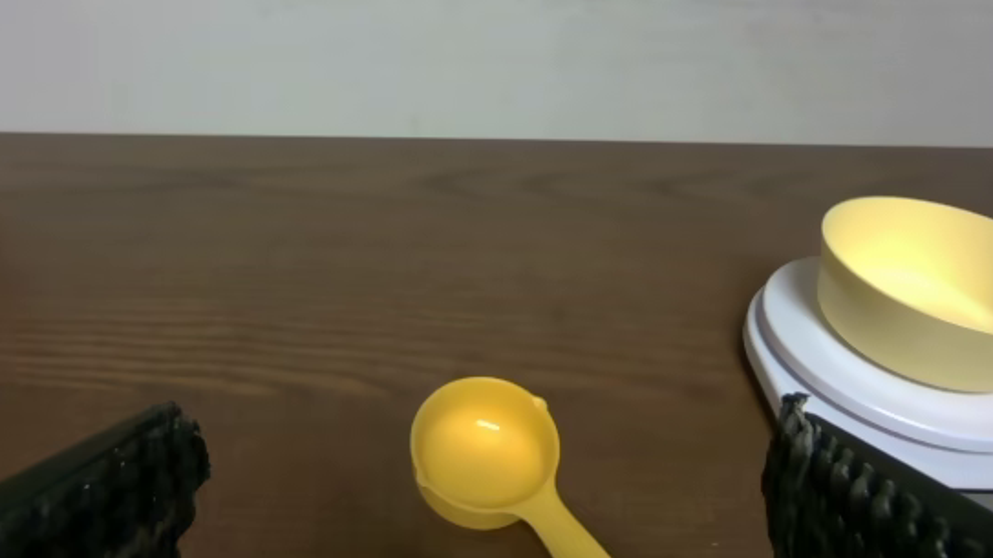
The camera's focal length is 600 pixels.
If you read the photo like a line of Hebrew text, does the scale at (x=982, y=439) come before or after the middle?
before

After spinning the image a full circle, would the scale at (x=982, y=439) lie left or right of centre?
right

